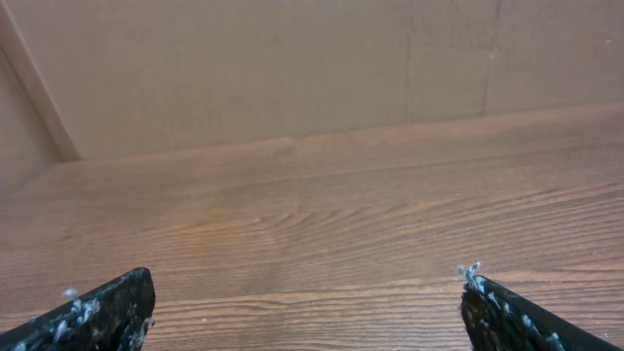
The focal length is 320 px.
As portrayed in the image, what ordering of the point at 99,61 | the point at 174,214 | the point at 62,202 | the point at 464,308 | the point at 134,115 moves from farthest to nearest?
the point at 134,115 > the point at 99,61 > the point at 62,202 > the point at 174,214 > the point at 464,308

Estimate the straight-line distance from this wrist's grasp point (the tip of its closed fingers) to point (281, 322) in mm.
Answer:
204

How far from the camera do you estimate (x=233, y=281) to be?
32.1 centimetres

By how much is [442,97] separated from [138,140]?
1.955ft

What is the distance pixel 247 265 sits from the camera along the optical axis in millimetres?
338

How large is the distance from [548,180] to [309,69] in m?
0.399

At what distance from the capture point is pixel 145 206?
0.469m

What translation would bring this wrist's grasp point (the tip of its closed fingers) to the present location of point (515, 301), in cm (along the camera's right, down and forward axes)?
(4.9, -0.4, -2.1)

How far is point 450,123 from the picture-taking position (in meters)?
0.587

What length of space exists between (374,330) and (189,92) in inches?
20.16

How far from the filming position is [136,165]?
0.598 metres

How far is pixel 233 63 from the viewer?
559 mm

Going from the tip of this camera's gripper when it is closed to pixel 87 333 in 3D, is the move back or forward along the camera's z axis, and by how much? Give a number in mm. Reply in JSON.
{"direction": "back", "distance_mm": 27}

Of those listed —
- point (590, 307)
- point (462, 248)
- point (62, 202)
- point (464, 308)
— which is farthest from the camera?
point (62, 202)

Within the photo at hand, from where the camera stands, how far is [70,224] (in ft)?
1.474

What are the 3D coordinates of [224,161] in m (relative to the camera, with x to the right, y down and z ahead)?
(-0.158, -0.026, 0.564)

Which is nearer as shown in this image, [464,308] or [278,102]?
[464,308]

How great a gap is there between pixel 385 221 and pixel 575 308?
182 mm

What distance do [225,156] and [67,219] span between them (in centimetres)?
25.5

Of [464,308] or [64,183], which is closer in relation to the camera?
[464,308]

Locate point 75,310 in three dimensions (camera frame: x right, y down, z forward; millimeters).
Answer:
(-50, 28, 66)

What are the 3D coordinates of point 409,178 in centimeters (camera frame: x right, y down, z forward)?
(13.5, 0.4, 44.4)

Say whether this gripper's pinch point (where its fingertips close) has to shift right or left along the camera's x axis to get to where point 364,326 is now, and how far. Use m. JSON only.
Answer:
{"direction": "right", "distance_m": 0.043}

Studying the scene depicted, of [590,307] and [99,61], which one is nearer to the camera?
[590,307]

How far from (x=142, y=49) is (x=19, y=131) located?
29.8 centimetres

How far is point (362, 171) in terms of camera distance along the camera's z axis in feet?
1.571

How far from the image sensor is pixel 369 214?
1.268 ft
